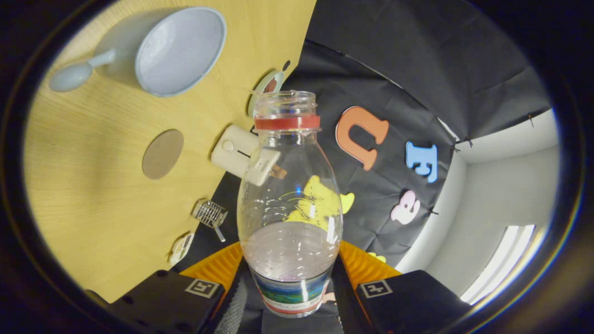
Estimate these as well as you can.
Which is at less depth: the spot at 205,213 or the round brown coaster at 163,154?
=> the round brown coaster at 163,154
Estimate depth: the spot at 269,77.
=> 547 millimeters
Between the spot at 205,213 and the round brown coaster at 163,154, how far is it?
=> 366 millimeters
